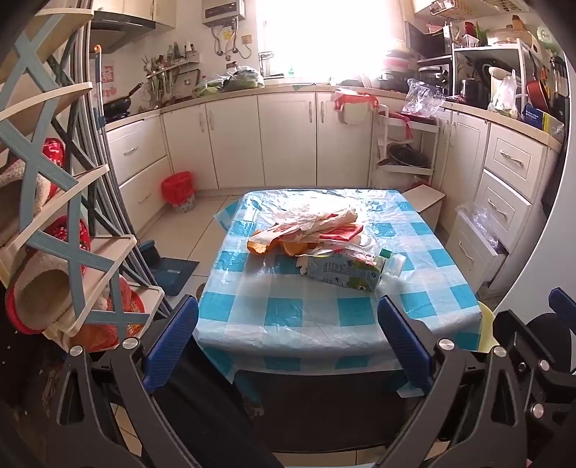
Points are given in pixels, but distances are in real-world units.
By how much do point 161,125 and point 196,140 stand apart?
319mm

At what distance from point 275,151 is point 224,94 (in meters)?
0.52

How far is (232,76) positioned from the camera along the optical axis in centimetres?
111.7

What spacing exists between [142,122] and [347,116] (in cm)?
129.6

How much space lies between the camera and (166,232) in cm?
119.3

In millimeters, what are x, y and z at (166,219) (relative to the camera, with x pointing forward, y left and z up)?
(1335, 810, 100)

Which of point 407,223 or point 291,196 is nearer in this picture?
point 407,223

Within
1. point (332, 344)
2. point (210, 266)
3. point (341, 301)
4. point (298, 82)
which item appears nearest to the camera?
point (332, 344)

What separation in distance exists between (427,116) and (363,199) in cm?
99.9

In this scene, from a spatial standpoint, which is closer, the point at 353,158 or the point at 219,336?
the point at 219,336

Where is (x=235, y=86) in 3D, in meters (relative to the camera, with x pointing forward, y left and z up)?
(1.147, 0.326, 0.923)

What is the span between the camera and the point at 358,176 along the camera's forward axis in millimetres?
1393

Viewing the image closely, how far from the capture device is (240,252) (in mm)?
273

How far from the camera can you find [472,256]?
76.5 centimetres

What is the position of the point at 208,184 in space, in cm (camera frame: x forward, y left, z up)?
(151.1, 57.0, 36.0)

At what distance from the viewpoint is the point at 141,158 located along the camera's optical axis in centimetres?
113.0

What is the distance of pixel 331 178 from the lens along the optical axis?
1.43 meters

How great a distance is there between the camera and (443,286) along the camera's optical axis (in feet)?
0.65

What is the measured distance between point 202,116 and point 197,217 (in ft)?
2.22

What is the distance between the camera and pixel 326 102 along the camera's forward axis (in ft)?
3.80

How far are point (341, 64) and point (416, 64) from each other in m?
0.62

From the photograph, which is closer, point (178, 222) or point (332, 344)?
point (332, 344)

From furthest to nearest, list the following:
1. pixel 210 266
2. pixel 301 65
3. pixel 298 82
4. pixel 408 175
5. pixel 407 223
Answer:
pixel 301 65 → pixel 298 82 → pixel 408 175 → pixel 210 266 → pixel 407 223
